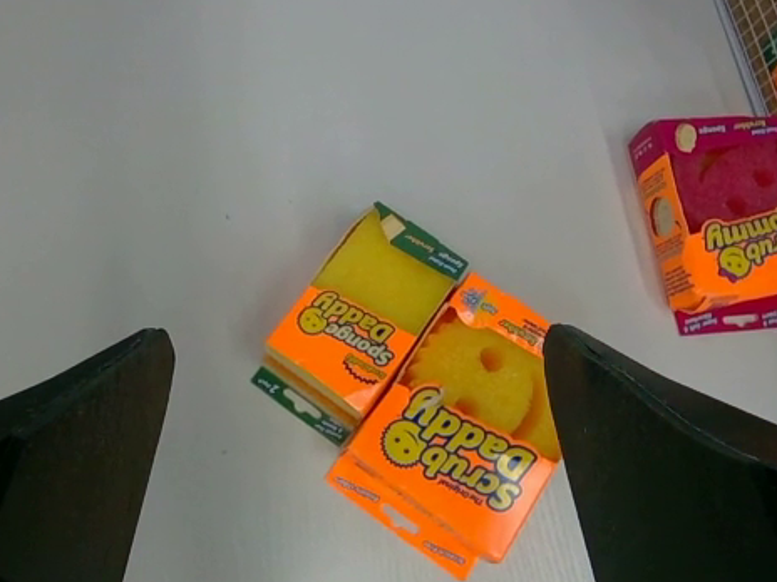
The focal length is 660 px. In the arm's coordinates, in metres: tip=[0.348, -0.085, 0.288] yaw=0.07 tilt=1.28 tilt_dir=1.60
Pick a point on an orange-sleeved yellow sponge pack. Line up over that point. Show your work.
Orange-sleeved yellow sponge pack: pixel (337, 350)
Spot straight below the gripper: (301, 466)
Offset right in the picture ≈ 0.016 m
Offset up in the picture ≈ 0.059 m
Picture right, in the arm's axes = (cos(yaw), sin(yaw)) = (cos(0.07), sin(0.07)) = (0.998, 0.070)
Picture up, in the arm's axes = (-sin(yaw), cos(yaw)) = (-0.070, 0.998)
Move = offset right × picture right + offset up × picture up = 0.016 × (0.998, 0.070) + 0.059 × (-0.070, 0.998) = (0.012, 0.060) m
Target = tip + move = (0.348, -0.085) + (0.012, 0.060) = (0.360, -0.025) m
Length of the move = √(0.012² + 0.060²) = 0.061 m
Already lined up (within 0.02 m)? 0.061 ≥ 0.02, so no
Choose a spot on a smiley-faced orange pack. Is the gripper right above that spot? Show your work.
Smiley-faced orange pack: pixel (732, 221)
Spot straight below the gripper: (301, 466)
Offset right in the picture ≈ 0.287 m
Offset up in the picture ≈ 0.158 m
Picture right, in the arm's axes = (cos(yaw), sin(yaw)) = (cos(0.07), sin(0.07)) = (0.998, 0.070)
Picture up, in the arm's axes = (-sin(yaw), cos(yaw)) = (-0.070, 0.998)
Move = offset right × picture right + offset up × picture up = 0.287 × (0.998, 0.070) + 0.158 × (-0.070, 0.998) = (0.275, 0.178) m
Target = tip + move = (0.348, -0.085) + (0.275, 0.178) = (0.623, 0.093) m
Length of the move = √(0.275² + 0.178²) = 0.328 m
Lined up (within 0.02 m)? 0.328 ≥ 0.02, so no
